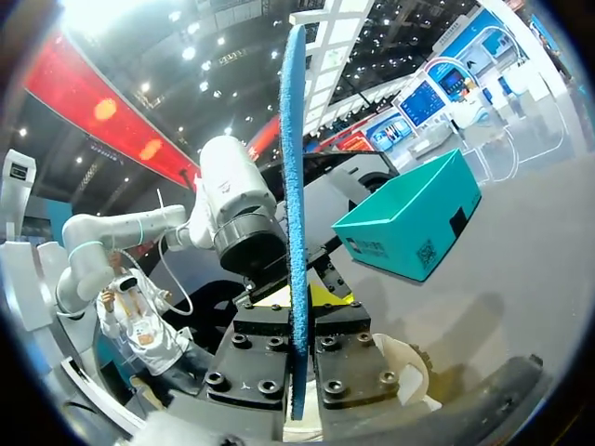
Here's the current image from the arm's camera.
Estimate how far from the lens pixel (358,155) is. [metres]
2.78
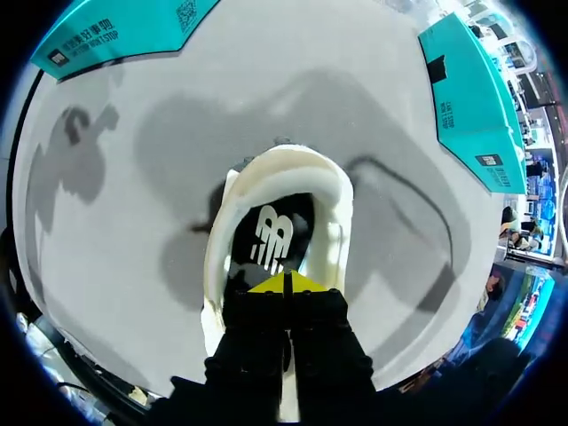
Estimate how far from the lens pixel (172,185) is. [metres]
0.16
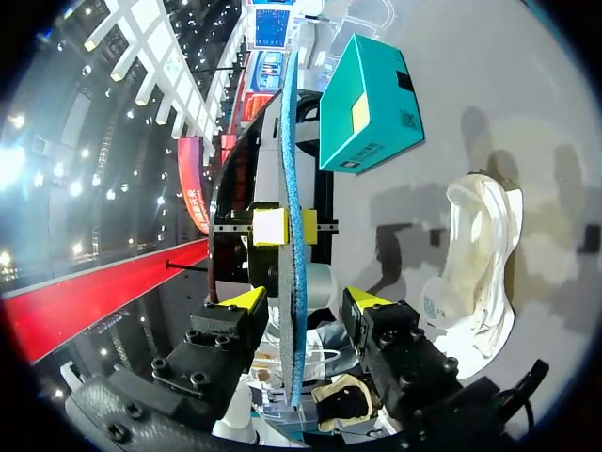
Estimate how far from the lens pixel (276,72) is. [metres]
5.69
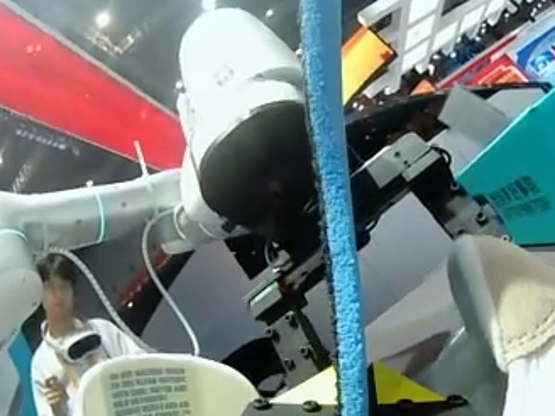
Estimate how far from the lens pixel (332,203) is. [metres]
0.08
